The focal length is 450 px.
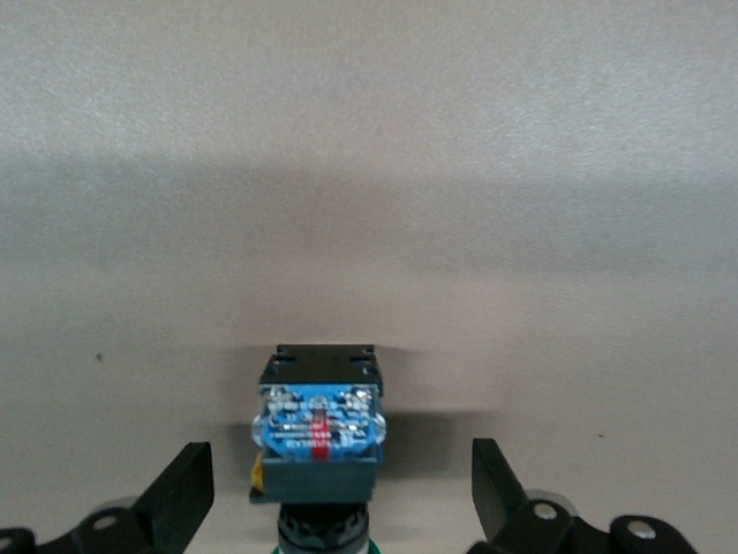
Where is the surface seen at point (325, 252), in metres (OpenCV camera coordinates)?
(-0.014, -0.009, 0.138)

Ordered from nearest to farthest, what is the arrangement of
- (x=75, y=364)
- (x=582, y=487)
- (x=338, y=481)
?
(x=338, y=481), (x=75, y=364), (x=582, y=487)

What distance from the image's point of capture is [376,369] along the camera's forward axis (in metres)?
0.13

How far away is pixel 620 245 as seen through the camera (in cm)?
14.2

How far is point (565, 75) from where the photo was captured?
0.13 meters

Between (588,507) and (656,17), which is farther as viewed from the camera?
(588,507)

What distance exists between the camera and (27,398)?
5.74 inches

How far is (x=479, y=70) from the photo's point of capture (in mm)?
127

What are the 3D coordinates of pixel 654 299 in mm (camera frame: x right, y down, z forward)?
(93, 6, 147)

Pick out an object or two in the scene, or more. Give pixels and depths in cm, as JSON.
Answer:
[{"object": "green-capped button", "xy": [318, 444], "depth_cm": 12.1}]

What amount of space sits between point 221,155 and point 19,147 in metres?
0.06

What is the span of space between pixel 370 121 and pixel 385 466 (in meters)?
0.12

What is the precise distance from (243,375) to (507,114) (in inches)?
4.56

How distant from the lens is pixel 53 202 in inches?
5.16

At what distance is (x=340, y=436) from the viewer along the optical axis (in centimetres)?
12.1

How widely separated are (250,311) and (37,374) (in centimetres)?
7.3

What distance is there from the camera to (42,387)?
0.14 m

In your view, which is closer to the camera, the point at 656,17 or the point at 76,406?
the point at 656,17
